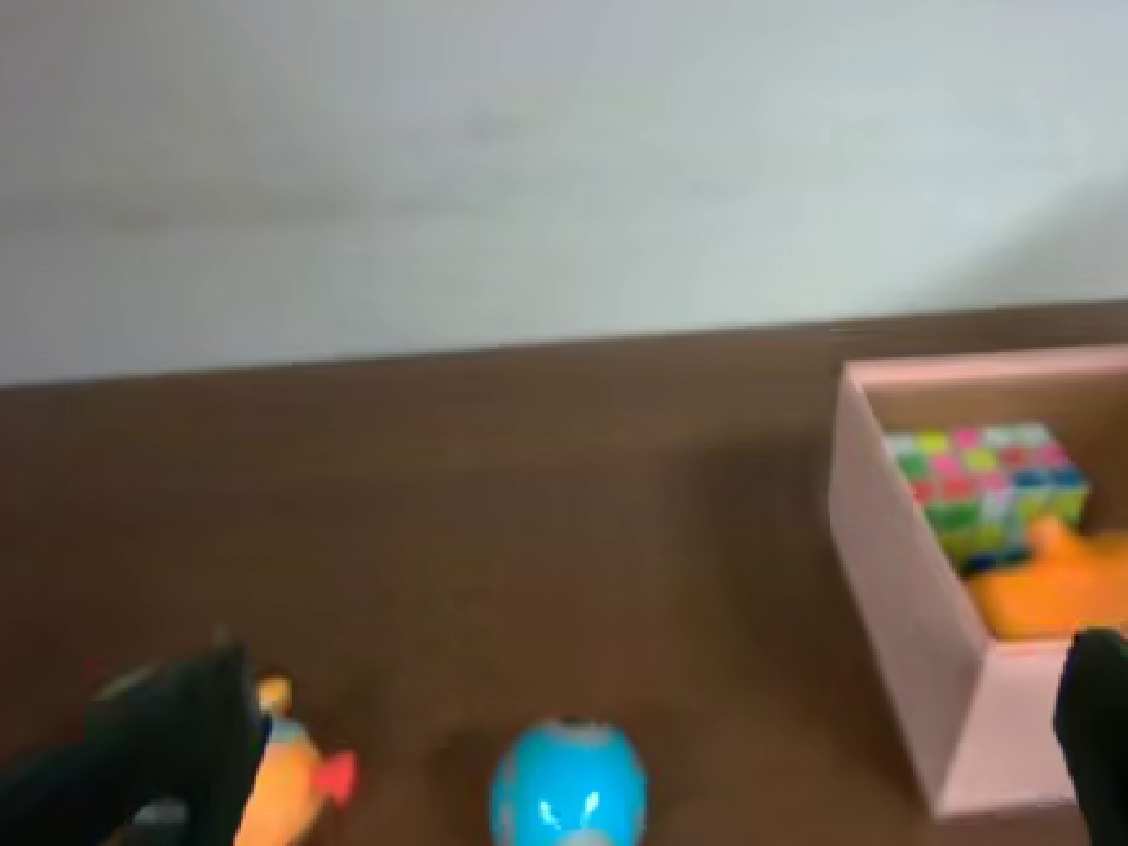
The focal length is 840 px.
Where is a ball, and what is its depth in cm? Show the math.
Pixel: (570, 782)
Endpoints: (492, 783), (645, 783)
Apparent size = 645 - 492 = 153 px
Real size ~ 5.6 cm
Depth = focal length * real size / apparent size = 840 * 5.6 / 153 = 30.7 cm
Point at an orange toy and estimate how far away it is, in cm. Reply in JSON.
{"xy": [1116, 578], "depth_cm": 35.9}
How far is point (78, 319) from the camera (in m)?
0.601
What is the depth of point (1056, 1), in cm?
56.5
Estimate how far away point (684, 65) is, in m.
0.559
